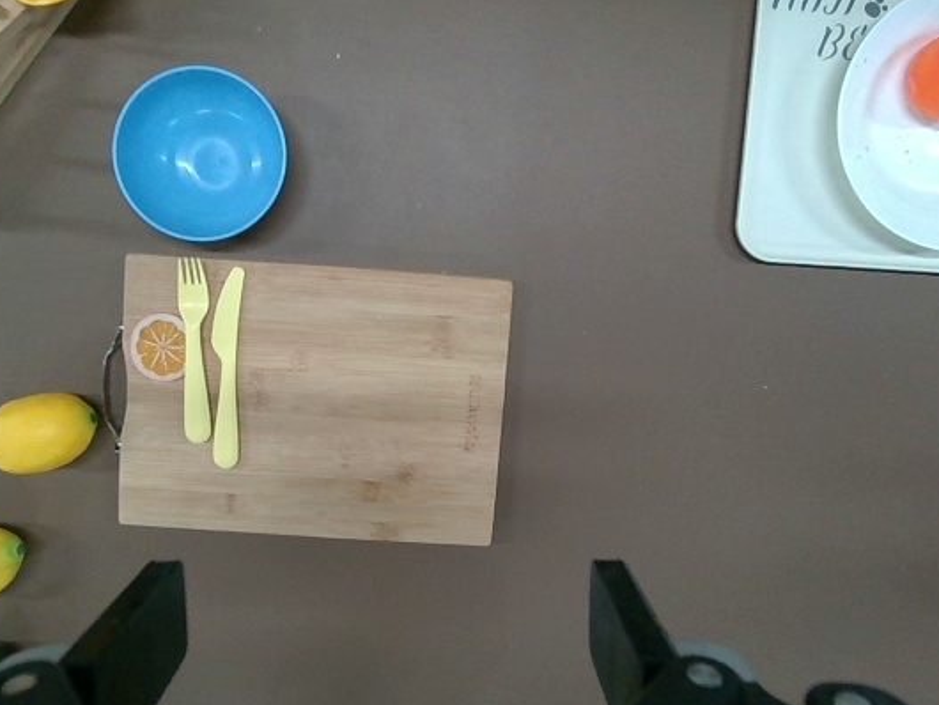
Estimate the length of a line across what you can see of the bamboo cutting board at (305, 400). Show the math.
True size ≈ 32.3 cm
Endpoints: (126, 388), (503, 414)
Apparent size = √((503 - 126)² + (414 - 388)²) = 378 px
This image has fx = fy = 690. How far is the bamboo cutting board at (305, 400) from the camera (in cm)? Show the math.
Distance = focal length · true size / apparent size = 690 · 32.3 / 378 = 59.0 cm
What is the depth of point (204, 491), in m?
0.594
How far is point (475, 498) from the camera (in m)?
0.604
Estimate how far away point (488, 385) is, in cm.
59.5
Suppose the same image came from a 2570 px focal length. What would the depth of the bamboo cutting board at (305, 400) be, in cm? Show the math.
Distance = focal length · true size / apparent size = 2570 · 32.3 / 378 = 219.6 cm
